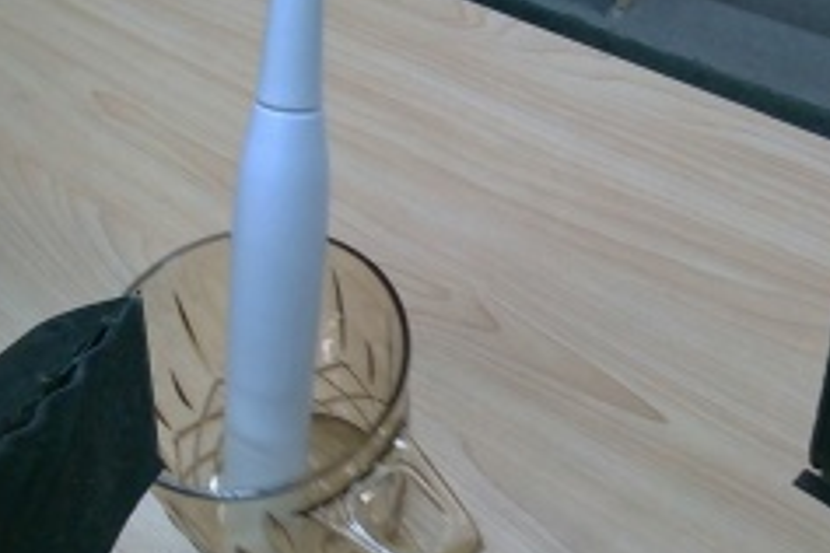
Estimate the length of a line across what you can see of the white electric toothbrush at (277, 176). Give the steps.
Real size ≈ 2.0 cm
Endpoints: (239, 174), (327, 180)
Apparent size = √((327 - 239)² + (180 - 174)²) = 88 px
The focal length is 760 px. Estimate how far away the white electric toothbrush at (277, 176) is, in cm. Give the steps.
Distance = focal length × real size / apparent size = 760 × 2.0 / 88 = 17.3 cm
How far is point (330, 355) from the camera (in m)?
0.252
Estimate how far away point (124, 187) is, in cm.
35.3
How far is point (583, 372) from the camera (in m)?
0.293
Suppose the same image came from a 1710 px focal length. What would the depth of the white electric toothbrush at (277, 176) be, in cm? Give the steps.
Distance = focal length × real size / apparent size = 1710 × 2.0 / 88 = 38.9 cm
